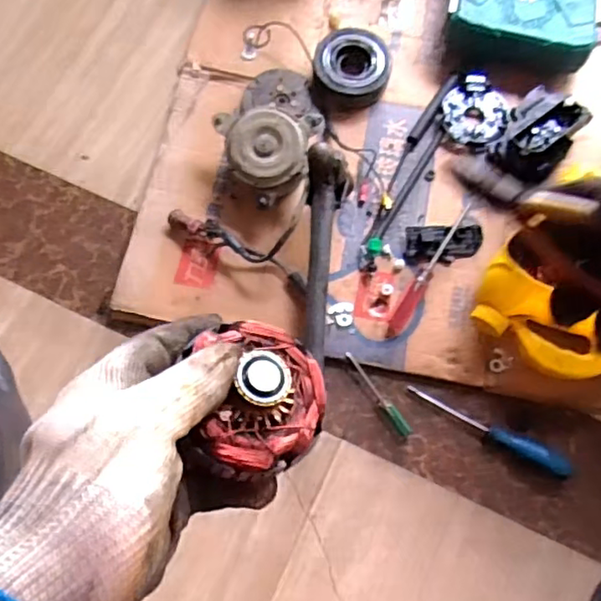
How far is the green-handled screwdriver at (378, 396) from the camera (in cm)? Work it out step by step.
Edges: (348, 352), (408, 436)
True span parallel to the image plane: about 12.2 cm
Span in the image = sqrt((408 - 348)^2 + (436 - 352)^2) = 103 px
Focal length: about 620 px
Distance = focal length * true span / span in the image = 620 * 12.2 / 103 = 73.4 cm
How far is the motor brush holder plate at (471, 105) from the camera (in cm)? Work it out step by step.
Edges: (475, 72), (475, 148)
True span parallel to the image plane: about 10.3 cm
Span in the image = 148 - 72 = 76 px
Distance = focal length * true span / span in the image = 620 * 10.3 / 76 = 84.0 cm
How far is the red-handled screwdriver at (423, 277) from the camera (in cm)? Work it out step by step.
Edges: (470, 197), (394, 337)
True span parallel to the image plane: about 19.5 cm
Span in the image = sqrt((470 - 394)^2 + (337 - 197)^2) = 159 px
Distance = focal length * true span / span in the image = 620 * 19.5 / 159 = 76.0 cm
